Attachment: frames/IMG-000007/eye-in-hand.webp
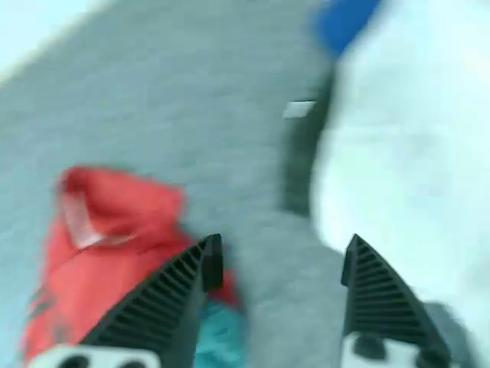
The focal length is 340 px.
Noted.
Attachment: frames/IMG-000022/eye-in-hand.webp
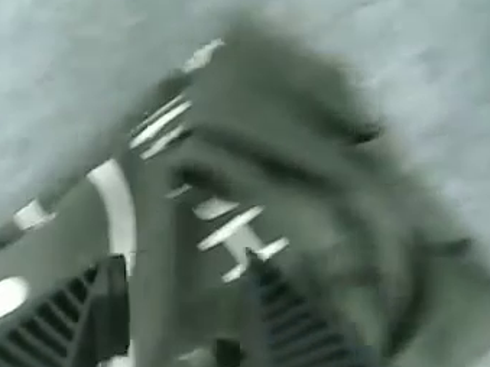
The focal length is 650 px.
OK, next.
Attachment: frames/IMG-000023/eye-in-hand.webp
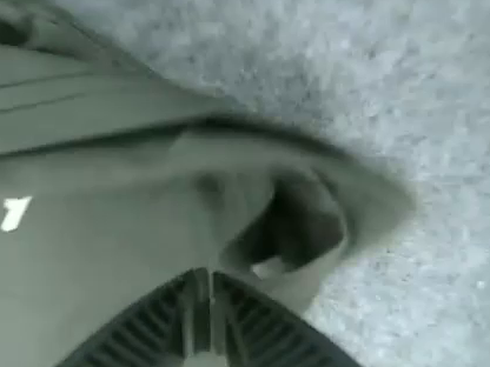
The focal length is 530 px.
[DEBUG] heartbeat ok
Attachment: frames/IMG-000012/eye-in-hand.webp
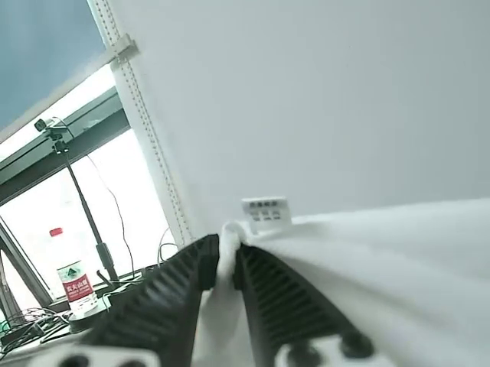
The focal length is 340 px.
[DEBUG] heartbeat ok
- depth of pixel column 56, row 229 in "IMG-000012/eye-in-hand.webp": 92.1 centimetres
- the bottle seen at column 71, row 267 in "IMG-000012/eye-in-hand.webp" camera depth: 87.8 centimetres
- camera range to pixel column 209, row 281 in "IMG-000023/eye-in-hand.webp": 12.7 centimetres
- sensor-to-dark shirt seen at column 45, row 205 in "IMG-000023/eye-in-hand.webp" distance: 16.8 centimetres
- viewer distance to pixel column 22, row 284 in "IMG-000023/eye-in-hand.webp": 17.8 centimetres
